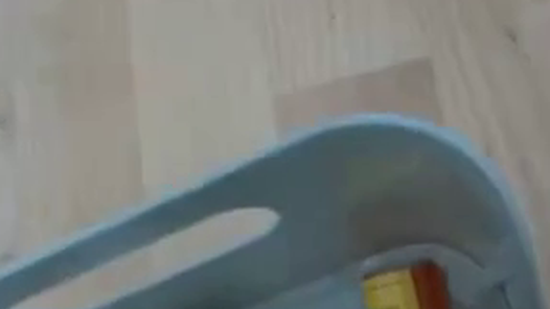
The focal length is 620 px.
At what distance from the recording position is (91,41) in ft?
0.69

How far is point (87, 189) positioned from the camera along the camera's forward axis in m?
0.20

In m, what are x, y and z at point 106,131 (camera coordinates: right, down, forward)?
(-0.050, -0.006, 0.200)

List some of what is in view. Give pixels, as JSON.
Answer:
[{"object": "grey bin", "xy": [204, 217]}]

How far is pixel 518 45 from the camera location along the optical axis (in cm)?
15.8

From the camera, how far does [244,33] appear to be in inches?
7.45

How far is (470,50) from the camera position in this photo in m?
0.16

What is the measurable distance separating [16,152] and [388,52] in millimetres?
122

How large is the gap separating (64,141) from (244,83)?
62 mm

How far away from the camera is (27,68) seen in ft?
0.71

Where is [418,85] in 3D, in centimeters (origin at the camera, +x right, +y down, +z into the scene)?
(3.8, -1.8, 16.5)

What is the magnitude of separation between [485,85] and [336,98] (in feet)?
0.13

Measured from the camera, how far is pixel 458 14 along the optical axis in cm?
16.6

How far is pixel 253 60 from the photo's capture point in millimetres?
186

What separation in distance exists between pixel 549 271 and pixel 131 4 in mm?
147
